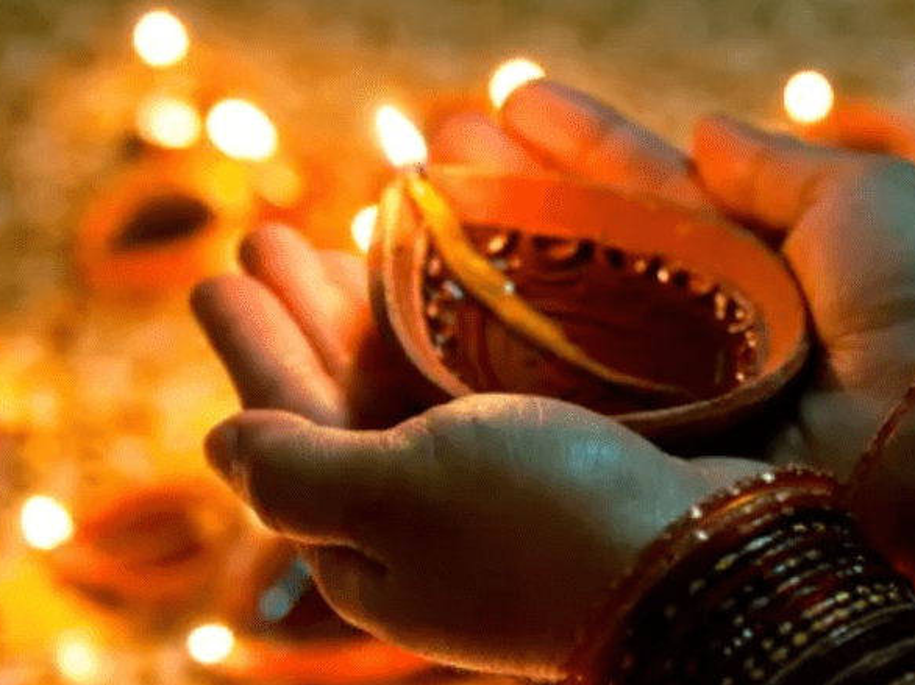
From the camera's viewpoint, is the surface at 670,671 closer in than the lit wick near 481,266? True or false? True.
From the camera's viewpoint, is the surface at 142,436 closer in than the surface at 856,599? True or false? False.
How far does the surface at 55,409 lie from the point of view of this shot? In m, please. Approximately 0.575 m.
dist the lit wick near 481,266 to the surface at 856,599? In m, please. I'd say 0.145 m.
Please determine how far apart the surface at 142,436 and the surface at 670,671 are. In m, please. About 0.227 m, straight-line.
